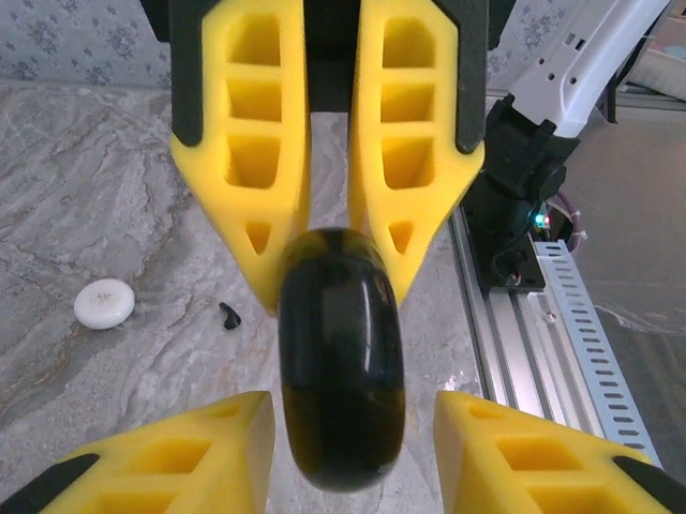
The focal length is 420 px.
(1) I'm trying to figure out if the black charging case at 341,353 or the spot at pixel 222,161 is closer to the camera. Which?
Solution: The black charging case at 341,353.
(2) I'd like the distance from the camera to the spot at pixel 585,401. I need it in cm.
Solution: Approximately 37.3 cm.
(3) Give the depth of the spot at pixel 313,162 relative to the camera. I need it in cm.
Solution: Approximately 56.4 cm.
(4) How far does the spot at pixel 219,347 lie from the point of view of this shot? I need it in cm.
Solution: Approximately 37.7 cm.
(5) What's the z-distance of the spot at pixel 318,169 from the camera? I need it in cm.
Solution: Approximately 54.0 cm.
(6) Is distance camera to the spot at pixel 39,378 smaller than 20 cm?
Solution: Nope.
